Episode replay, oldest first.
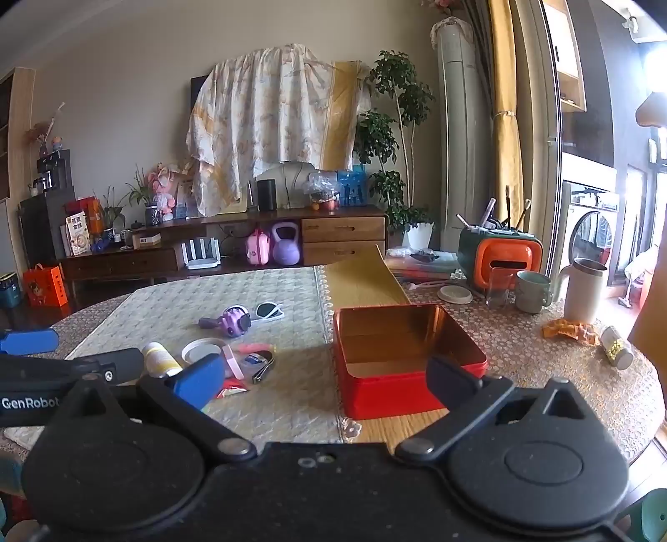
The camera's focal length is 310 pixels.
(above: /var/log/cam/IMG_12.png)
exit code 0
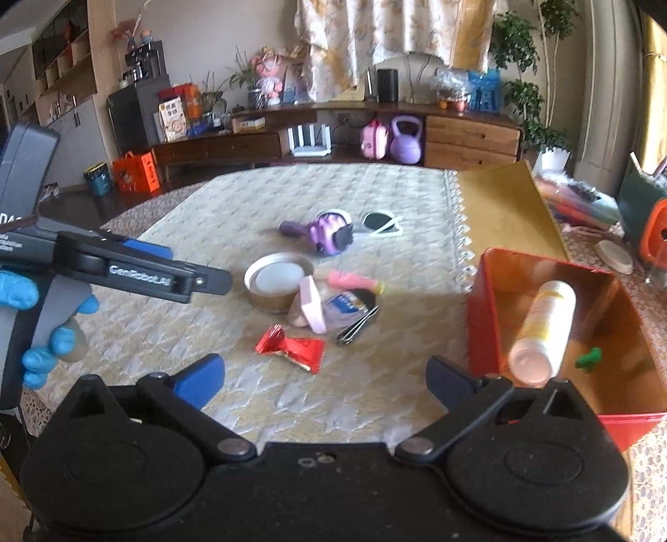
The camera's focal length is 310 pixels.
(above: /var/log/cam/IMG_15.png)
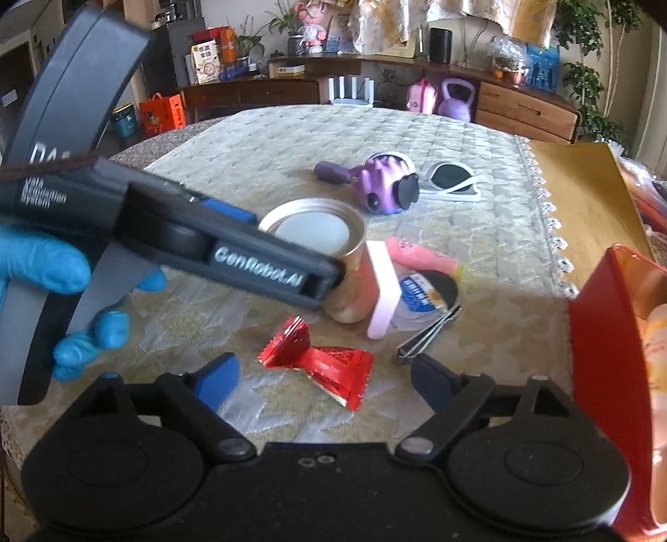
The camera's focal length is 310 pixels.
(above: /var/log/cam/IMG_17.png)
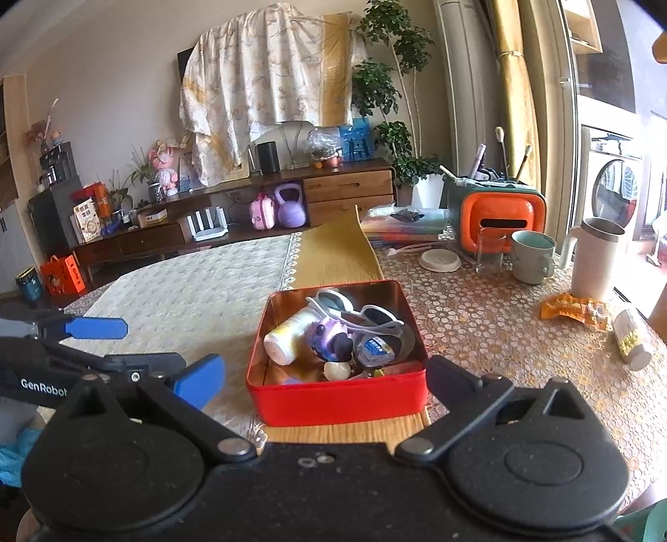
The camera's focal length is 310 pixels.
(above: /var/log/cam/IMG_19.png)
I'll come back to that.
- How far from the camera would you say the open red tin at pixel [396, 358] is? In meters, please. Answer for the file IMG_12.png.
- 0.48m
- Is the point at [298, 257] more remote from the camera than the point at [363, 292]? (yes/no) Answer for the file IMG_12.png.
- Yes
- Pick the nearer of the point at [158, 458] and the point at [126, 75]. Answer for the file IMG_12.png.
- The point at [158, 458]
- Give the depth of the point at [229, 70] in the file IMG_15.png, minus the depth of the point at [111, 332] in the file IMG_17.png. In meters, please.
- 1.66m
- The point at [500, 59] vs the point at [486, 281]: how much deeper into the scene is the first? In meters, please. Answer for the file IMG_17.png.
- 0.83m
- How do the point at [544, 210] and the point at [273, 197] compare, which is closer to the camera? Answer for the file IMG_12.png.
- The point at [544, 210]
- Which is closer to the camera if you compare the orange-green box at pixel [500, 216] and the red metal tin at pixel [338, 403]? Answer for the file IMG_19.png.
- The red metal tin
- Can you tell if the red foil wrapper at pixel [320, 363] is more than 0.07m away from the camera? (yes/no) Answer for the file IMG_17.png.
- Yes
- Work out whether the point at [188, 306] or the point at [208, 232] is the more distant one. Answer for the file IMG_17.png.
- The point at [188, 306]
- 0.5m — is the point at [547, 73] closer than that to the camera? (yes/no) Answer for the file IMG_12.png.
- No
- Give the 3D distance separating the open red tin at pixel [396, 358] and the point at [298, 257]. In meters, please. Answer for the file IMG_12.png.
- 1.49m
